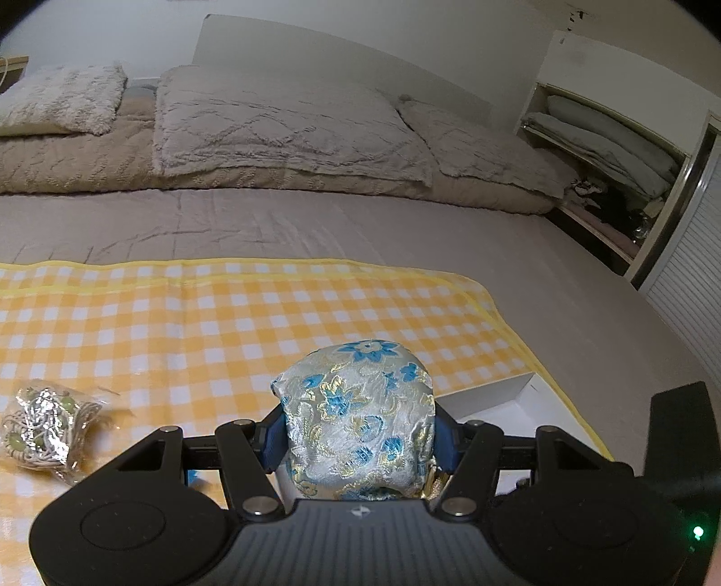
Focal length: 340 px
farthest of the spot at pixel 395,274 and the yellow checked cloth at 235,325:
the spot at pixel 395,274
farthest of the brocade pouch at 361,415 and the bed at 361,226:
the bed
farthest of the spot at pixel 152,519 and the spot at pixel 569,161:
the spot at pixel 569,161
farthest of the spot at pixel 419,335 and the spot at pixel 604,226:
the spot at pixel 604,226
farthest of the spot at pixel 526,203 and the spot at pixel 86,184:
the spot at pixel 526,203
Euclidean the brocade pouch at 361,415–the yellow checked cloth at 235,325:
0.259 metres
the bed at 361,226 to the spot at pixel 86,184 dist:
0.548 metres
